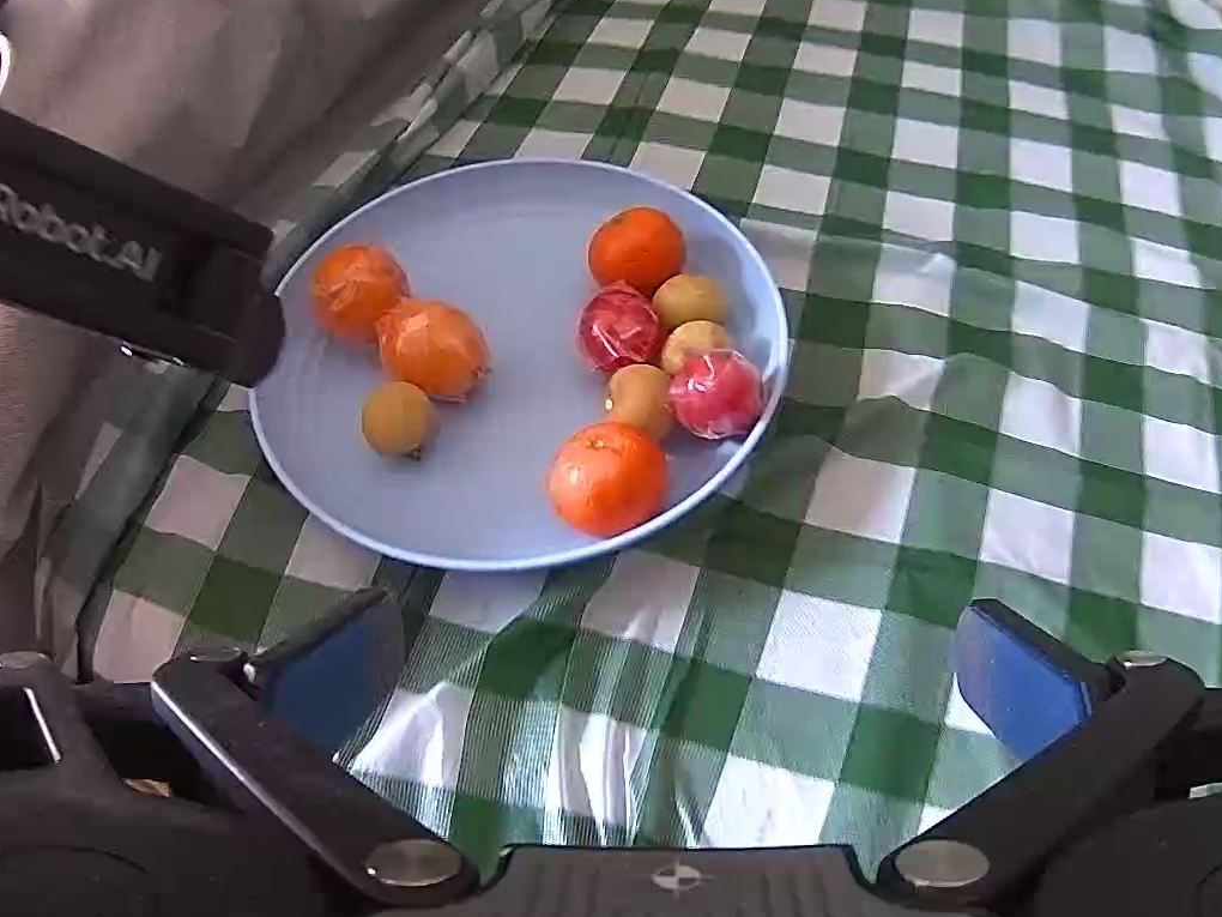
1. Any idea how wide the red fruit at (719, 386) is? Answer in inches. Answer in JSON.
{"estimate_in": 1.2}
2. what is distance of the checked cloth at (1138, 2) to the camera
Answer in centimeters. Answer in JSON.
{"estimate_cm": 45.8}
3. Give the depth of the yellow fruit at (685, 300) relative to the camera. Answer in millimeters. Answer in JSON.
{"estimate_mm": 331}
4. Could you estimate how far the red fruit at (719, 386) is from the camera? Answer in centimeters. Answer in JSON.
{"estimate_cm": 28.7}
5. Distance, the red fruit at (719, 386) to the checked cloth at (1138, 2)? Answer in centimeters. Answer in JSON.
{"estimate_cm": 39.4}
